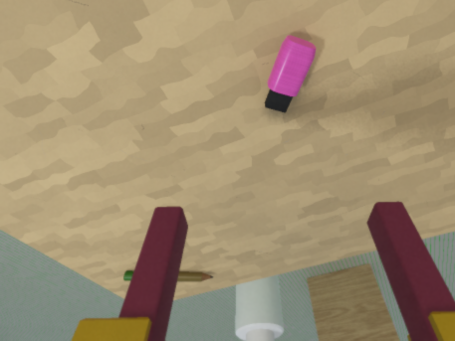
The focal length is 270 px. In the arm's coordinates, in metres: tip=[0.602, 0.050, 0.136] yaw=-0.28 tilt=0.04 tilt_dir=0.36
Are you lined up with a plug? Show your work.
Plug: at (289, 72)
Going straight down, the gripper lands at: (263, 107)
Offset right in the image ≈ 0.016 m
Offset up in the image ≈ 0.038 m
Image right, in the arm's axes = (cos(yaw), sin(yaw)) = (cos(-0.28), sin(-0.28)) = (0.961, -0.276)
Image up, in the arm's axes = (-sin(yaw), cos(yaw)) = (0.276, 0.961)
Move = offset right × image right + offset up × image up = 0.016 × (0.961, -0.276) + 0.038 × (0.276, 0.961) = (0.026, 0.032) m
Goal = tip + move = (0.602, 0.050) + (0.026, 0.032) = (0.628, 0.082) m
Distance to move = √(0.026² + 0.032²) = 0.041 m
Lined up (within 0.02 m)? 0.041 ≥ 0.02, so no
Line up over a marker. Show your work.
Marker: at (182, 276)
Going straight down, the gripper lands at: (263, 107)
Offset right in the image ≈ -0.112 m
Offset up in the image ≈ -0.257 m
Image right, in the arm's axes = (cos(yaw), sin(yaw)) = (cos(-0.28), sin(-0.28)) = (0.961, -0.276)
Image up, in the arm's axes = (-sin(yaw), cos(yaw)) = (0.276, 0.961)
Move = offset right × image right + offset up × image up = -0.112 × (0.961, -0.276) + (-0.257) × (0.276, 0.961) = (-0.179, -0.216) m
Goal = tip + move = (0.602, 0.050) + (-0.179, -0.216) = (0.423, -0.166) m
Distance to move = √((-0.179)² + (-0.216)²) = 0.281 m
Lined up before moving (within 0.02 m)? 0.281 ≥ 0.02, so no
